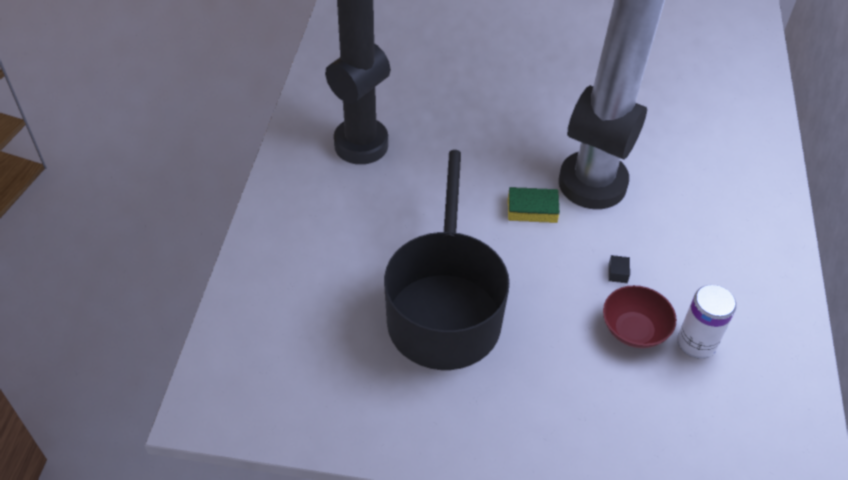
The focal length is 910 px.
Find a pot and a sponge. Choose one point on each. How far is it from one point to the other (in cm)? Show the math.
Pot: at (446, 292), depth ≈ 157.1 cm
Sponge: at (533, 205), depth ≈ 166.8 cm
Gap across the image ≈ 22.3 cm
Depth gap = 166.8 - 157.1 = 9.7 cm
Straight-line distance = sqrt(gap across the image^2 + depth gap^2) = sqrt(22.3^2 + 9.7^2) = 24.3 cm
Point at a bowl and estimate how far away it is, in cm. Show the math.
Pixel: (639, 316)
Opposite edges: (604, 316), (675, 316)
Apparent size = 675 - 604 = 71 px
Actual size ≈ 11.6 cm
Distance from the camera = focal length * actual size / apparent size = 910 * 11.6 / 71 = 148.7 cm
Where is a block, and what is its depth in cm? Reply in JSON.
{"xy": [619, 269], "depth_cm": 158.6}
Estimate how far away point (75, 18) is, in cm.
339.7
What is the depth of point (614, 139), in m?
1.573
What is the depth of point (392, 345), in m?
1.505
